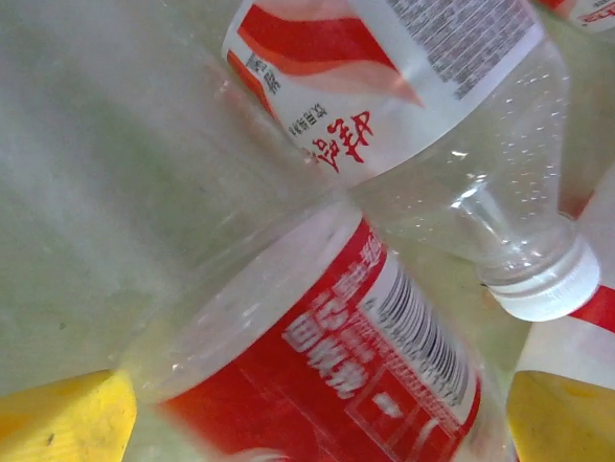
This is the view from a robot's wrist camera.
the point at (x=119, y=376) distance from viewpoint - 3.5 inches
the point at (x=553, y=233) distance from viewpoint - 4.5 inches
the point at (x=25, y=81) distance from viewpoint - 4.4 inches
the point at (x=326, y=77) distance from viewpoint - 3.5 inches
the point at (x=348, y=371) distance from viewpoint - 2.8 inches
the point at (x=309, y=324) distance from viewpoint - 2.8 inches
